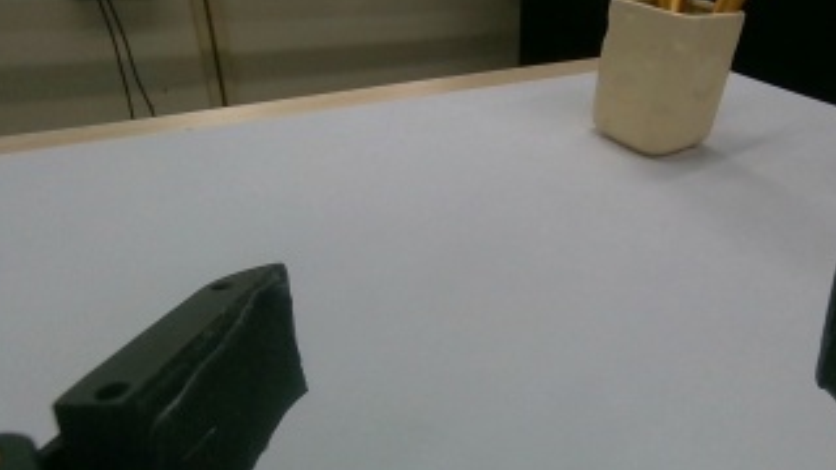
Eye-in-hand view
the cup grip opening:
97 mm
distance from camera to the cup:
412 mm
